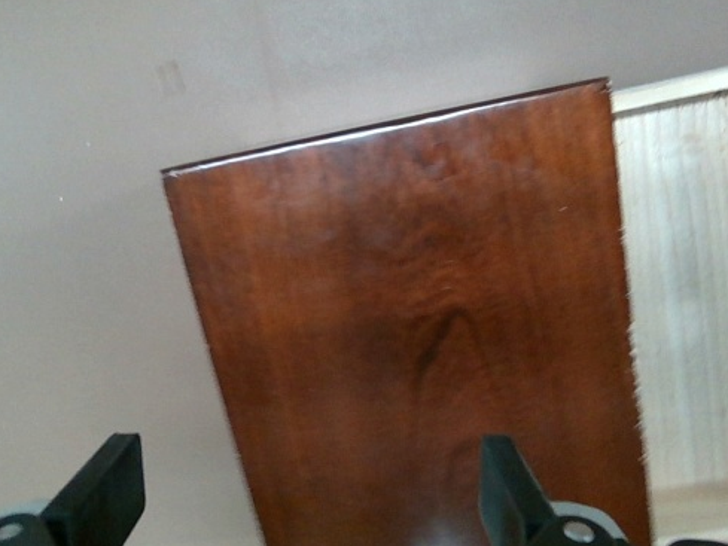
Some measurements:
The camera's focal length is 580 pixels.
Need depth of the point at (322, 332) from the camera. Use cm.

Maybe 35.4 cm.

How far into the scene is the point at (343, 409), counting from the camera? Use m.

About 0.368 m from the camera.

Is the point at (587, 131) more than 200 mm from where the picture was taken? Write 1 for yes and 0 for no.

1

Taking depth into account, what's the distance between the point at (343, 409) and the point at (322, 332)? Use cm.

Estimated: 5.4 cm.

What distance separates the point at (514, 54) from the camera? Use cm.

49.8 cm or so.

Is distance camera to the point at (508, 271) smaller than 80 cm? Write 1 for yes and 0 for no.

1

